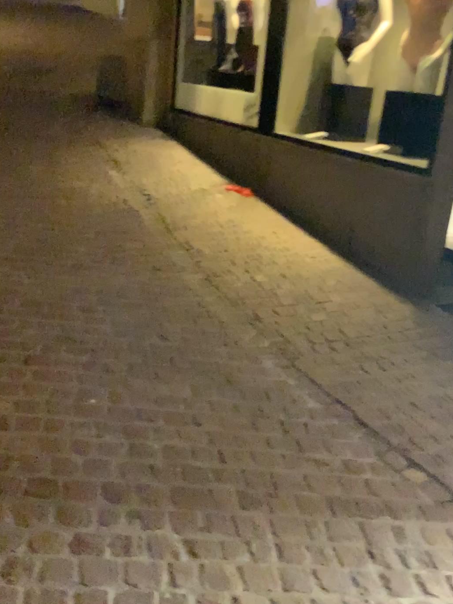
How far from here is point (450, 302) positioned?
4007mm

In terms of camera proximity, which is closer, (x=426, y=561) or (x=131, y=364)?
(x=426, y=561)

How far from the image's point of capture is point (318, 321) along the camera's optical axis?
357 centimetres

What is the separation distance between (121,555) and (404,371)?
1786 mm

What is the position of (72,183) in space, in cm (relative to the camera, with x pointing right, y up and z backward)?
(-111, 85, -499)

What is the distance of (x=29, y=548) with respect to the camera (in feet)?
5.86

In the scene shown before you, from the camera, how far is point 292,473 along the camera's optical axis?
2.36 metres

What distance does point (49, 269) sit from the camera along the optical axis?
11.7 feet

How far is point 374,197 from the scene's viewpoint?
4.42 meters

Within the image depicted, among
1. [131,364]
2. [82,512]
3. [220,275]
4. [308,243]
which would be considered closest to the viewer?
[82,512]

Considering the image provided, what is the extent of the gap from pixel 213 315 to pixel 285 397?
757 mm

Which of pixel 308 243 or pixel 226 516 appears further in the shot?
pixel 308 243

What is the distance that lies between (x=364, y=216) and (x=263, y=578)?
3.07 meters

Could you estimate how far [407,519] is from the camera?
2.24 meters

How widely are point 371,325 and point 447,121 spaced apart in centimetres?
121

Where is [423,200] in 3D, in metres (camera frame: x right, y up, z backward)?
(1.15, 0.59, -4.03)

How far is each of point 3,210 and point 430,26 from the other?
2925mm

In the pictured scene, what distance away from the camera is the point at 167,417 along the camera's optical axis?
2519 millimetres

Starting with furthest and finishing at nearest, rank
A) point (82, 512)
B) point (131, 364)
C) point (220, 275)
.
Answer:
point (220, 275)
point (131, 364)
point (82, 512)

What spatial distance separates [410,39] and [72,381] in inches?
132

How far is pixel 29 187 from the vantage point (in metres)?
4.74

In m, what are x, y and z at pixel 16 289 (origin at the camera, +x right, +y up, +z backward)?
(-0.99, 0.06, -3.27)
